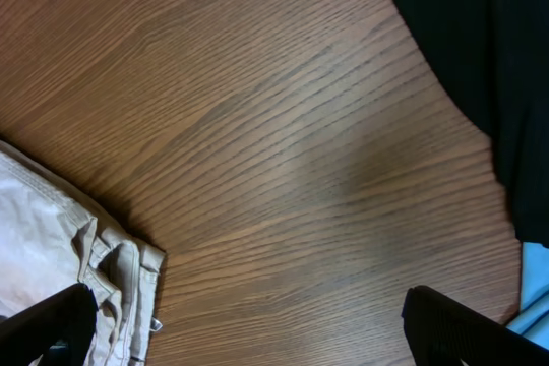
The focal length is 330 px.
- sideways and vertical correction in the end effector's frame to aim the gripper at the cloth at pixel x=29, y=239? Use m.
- Left: 0.225 m, down: 0.121 m.
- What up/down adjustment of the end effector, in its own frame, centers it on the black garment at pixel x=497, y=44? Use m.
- Up: 0.064 m.
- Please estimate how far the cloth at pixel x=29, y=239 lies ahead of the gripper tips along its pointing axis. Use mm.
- 205 mm.
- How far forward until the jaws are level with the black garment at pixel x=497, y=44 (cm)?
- 17.2 cm.
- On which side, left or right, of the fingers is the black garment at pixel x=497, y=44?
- Right.
